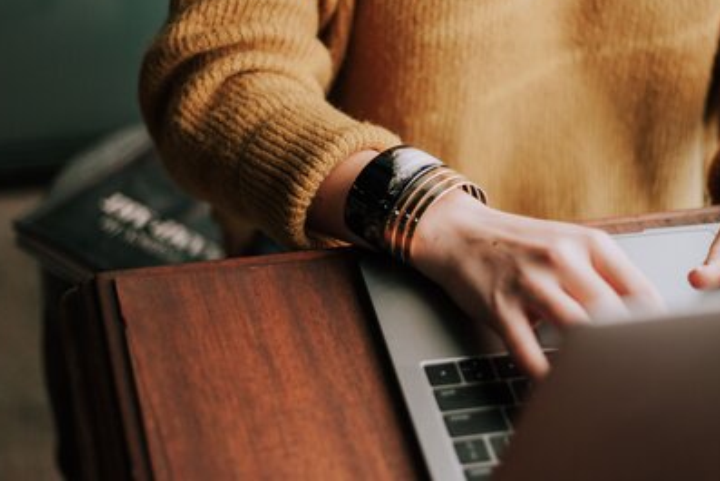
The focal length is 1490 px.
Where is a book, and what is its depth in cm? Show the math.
Location: (116, 215)
Edges: (15, 222), (209, 207)
Apparent span = √((209 − 15)² + (222 − 207)²) = 195 px
Actual span ≈ 20.1 cm
Depth = focal length × actual span ÷ apparent span = 1490 × 20.1 ÷ 195 = 153.6 cm
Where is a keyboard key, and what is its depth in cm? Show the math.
Location: (474, 396)
Edges: (436, 398), (510, 394)
Apparent span = √((510 − 436)² + (398 − 394)²) = 74 px
Actual span ≈ 3.8 cm
Depth = focal length × actual span ÷ apparent span = 1490 × 3.8 ÷ 74 = 76.5 cm
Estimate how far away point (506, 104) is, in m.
1.07
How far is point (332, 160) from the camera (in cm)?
85.1
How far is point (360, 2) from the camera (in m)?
0.99
